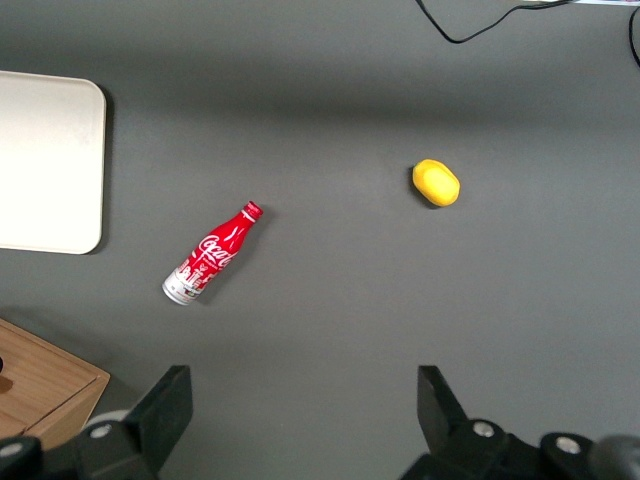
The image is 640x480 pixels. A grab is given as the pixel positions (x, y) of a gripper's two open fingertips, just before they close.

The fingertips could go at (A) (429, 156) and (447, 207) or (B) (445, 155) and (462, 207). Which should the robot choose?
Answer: A

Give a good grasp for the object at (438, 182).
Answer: [[418, 199], [449, 166]]

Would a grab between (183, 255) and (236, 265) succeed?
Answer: Yes

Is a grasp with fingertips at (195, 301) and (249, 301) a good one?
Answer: No

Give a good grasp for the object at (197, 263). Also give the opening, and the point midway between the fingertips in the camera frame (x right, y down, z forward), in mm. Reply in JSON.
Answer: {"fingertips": [[200, 235], [234, 267]], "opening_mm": 73, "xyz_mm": [-171, 18, 614]}

